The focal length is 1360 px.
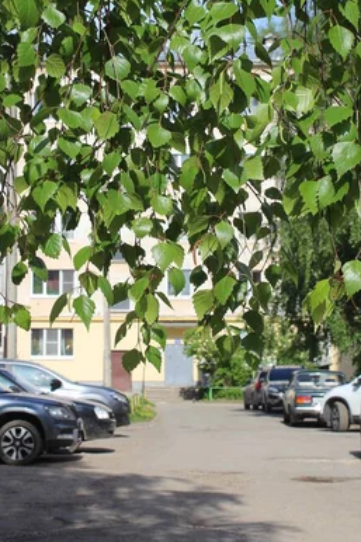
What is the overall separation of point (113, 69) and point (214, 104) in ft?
2.46

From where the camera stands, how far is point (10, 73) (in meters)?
5.27

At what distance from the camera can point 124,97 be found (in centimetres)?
466

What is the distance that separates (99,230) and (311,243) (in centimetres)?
3805

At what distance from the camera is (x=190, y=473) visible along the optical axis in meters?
19.6

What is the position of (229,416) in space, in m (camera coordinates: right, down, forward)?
(1.70, 5.03, 47.17)

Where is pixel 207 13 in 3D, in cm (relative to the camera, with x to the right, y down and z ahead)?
(8, -82, 429)

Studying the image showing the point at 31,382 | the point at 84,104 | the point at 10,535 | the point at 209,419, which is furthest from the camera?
the point at 209,419

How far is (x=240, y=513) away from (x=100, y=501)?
1.75 metres

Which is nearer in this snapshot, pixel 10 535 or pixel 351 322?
pixel 10 535

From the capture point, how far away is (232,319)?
5.08 meters

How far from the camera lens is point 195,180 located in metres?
4.27

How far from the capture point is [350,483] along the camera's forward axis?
1807cm

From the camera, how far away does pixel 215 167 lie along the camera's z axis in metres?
4.27

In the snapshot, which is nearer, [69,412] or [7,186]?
[7,186]

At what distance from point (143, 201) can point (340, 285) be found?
34.1 inches

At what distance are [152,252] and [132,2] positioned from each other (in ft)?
3.46

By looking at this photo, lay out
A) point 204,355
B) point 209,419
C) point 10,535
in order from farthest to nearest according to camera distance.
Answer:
point 204,355
point 209,419
point 10,535

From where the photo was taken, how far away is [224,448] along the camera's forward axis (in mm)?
26145

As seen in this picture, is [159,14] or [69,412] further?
[69,412]

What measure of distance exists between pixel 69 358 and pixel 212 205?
7056 cm

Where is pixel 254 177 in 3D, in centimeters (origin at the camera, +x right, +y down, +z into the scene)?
(23, -29, 420)

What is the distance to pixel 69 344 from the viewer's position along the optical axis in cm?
7507
